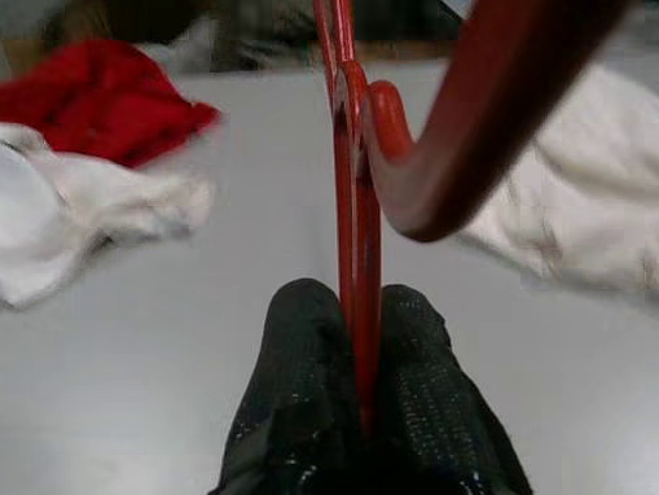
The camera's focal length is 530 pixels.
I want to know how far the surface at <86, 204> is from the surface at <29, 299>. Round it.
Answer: 9 centimetres.
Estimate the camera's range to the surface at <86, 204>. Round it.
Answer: 39 centimetres.
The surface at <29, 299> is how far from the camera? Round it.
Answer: 33 centimetres.
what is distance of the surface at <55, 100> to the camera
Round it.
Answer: 50 centimetres.
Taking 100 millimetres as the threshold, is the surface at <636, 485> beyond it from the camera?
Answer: Yes.
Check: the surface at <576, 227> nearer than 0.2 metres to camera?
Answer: No.
